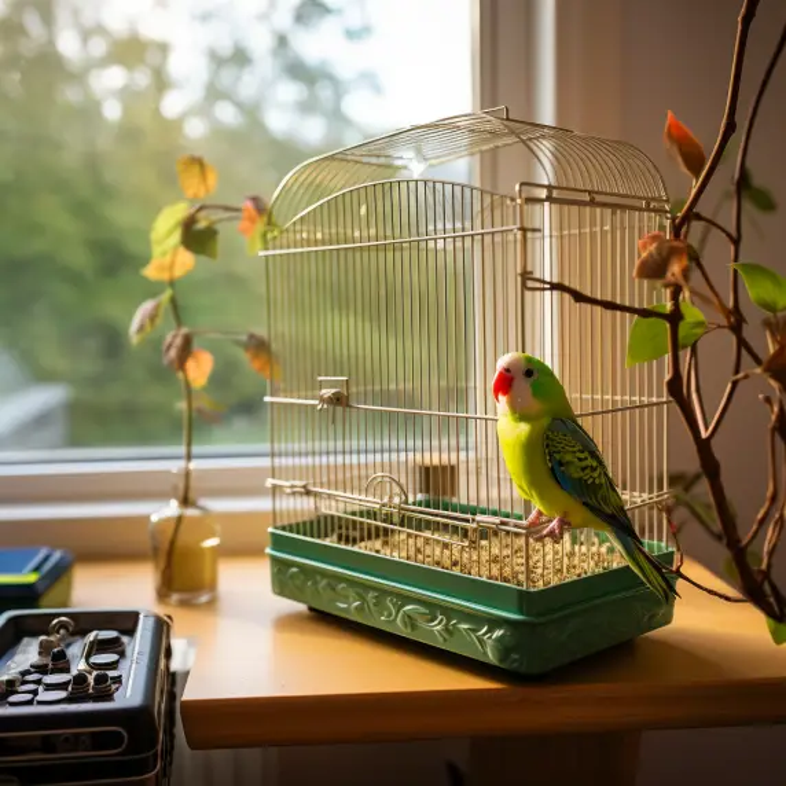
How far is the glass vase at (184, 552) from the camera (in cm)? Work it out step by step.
Endpoints: (176, 500), (176, 605)
Physical span: about 13.3 cm
Span in pixels = 605 - 500 = 105 px
Focal length: about 920 px
Distance from the camera = focal length * physical span / span in pixels = 920 * 13.3 / 105 = 116.5 cm
